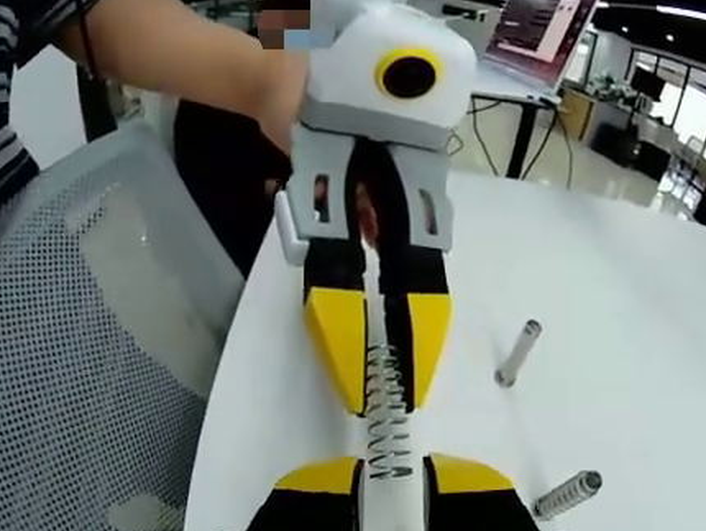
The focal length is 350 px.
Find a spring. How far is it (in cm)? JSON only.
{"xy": [385, 395], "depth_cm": 12.7}
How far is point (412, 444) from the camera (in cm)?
20.2
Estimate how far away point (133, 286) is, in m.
0.19
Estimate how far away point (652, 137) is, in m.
3.25
